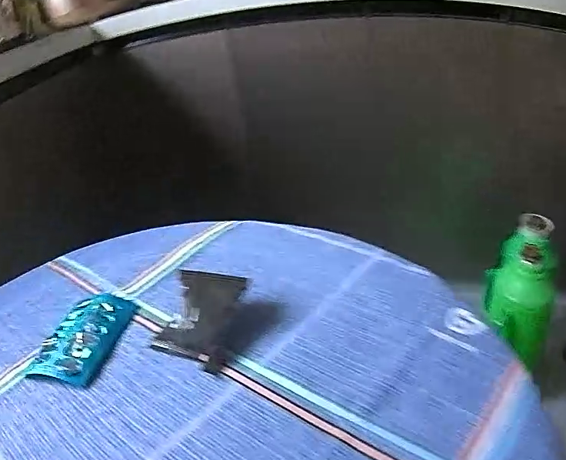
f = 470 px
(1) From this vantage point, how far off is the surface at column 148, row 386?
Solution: around 0.302 m
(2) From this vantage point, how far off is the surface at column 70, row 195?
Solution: around 0.924 m
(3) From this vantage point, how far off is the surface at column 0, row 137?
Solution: around 0.726 m
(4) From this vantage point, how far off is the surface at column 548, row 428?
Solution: around 0.236 m
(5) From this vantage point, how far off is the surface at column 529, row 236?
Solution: around 0.836 m
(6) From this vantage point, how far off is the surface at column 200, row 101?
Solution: around 1.083 m
